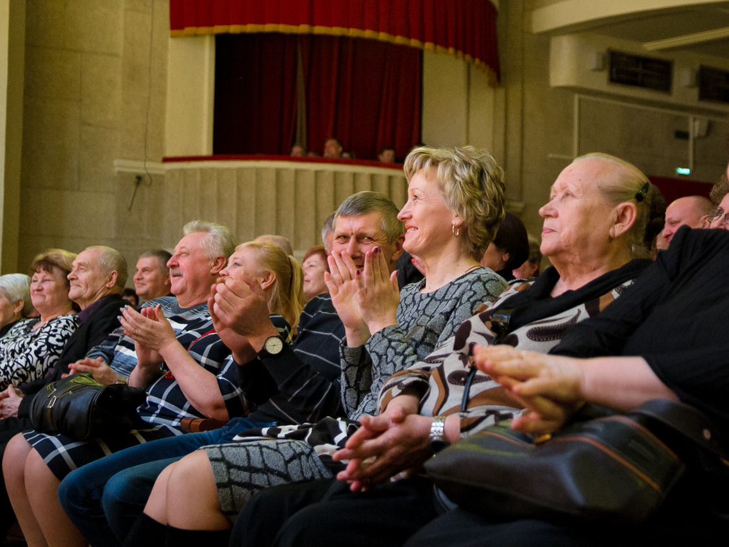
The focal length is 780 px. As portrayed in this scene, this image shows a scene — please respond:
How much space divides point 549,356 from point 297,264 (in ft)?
5.61

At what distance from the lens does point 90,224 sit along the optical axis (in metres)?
7.01

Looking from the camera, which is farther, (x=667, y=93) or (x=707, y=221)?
(x=667, y=93)

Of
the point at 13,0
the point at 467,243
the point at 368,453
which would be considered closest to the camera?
the point at 368,453

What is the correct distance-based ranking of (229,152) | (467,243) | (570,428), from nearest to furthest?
(570,428) → (467,243) → (229,152)

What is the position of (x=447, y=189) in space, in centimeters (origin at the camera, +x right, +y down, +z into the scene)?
(22, -23, 209)

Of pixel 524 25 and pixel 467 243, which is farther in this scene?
pixel 524 25

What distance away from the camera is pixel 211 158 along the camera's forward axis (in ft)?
22.7

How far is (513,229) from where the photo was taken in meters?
2.77

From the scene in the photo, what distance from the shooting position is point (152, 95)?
7083 mm

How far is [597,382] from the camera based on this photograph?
1.10 meters

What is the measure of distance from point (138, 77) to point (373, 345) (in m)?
5.95

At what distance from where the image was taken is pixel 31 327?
3.54 metres

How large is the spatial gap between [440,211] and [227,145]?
613cm

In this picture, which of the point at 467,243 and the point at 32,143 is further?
the point at 32,143

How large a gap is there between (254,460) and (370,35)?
230 inches

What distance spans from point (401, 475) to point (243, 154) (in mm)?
5768

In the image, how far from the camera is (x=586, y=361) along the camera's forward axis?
112cm

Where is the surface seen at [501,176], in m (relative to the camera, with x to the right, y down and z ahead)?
(0.38, -0.27, 2.17)

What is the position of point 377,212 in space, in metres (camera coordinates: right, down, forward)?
(0.04, -0.18, 2.35)

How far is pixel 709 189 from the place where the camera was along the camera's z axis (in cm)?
854

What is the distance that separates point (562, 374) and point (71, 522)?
1.71 m

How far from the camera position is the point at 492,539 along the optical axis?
3.51ft
